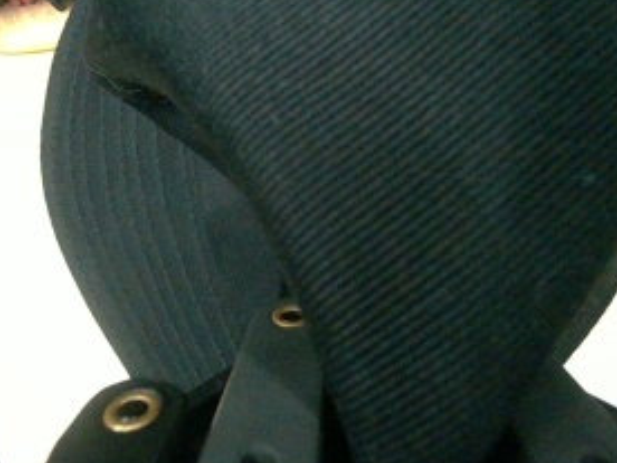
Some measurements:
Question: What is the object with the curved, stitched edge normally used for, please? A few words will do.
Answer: Wearing on the head

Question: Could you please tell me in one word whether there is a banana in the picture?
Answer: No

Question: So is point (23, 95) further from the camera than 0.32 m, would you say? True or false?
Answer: True

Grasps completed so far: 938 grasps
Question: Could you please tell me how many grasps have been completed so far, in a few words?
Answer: 938 grasps

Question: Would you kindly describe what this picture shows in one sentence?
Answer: A close-up of what looks like a dark cap with ribbed fabric and a stitched brim on a white surface, with dark parts bearing brass-coloured rings near the bottom edge.

